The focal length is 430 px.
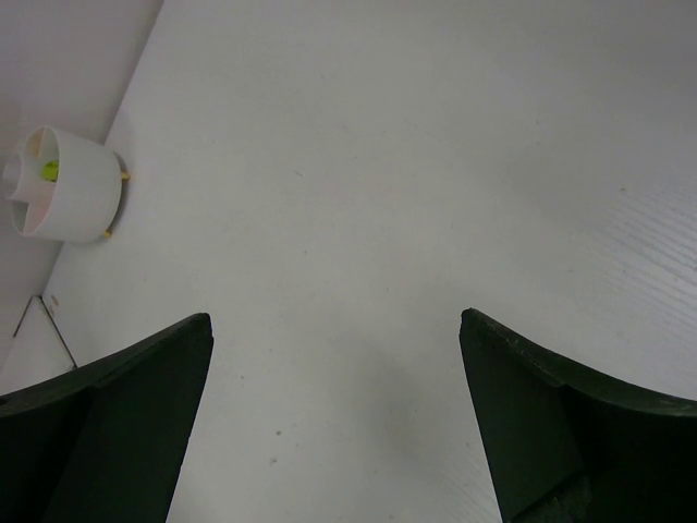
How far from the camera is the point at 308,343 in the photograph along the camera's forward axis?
39.9 centimetres

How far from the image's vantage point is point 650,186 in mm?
265

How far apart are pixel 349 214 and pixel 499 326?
27.6cm

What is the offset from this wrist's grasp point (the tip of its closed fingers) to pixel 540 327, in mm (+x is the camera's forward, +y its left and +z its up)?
(142, -134, -23)

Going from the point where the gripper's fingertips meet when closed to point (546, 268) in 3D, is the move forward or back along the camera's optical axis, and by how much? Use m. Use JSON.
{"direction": "forward", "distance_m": 0.144}

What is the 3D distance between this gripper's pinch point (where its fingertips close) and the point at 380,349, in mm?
216

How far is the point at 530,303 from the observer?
29.7cm

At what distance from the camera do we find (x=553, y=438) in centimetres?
8.1

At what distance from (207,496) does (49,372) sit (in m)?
0.40

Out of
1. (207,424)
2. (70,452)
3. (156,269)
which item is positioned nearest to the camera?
(70,452)

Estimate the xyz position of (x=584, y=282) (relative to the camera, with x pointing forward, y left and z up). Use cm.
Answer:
(28.0, -15.3, -1.2)

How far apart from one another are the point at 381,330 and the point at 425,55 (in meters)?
0.24

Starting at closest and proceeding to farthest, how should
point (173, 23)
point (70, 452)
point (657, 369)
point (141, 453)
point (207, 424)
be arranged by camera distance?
point (70, 452)
point (141, 453)
point (657, 369)
point (207, 424)
point (173, 23)

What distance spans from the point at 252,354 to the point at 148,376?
34.4cm

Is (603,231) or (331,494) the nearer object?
(603,231)

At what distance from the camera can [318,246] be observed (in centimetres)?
40.5

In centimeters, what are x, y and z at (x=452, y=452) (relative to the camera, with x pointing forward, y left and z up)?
(31.5, -7.5, -13.8)

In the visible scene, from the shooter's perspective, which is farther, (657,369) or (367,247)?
(367,247)

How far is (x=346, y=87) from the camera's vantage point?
1.338 feet

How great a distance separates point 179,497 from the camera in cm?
47.6

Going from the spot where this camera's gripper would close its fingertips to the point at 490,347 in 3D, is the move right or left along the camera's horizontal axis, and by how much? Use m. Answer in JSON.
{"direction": "right", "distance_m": 0.043}

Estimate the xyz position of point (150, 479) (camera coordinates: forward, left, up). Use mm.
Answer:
(103, 48, -52)

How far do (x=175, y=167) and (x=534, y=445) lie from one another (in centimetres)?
55.1

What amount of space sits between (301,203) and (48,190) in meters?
0.37

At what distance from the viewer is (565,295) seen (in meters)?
0.28

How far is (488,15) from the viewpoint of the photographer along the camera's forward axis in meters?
0.34

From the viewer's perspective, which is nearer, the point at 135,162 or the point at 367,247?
the point at 367,247
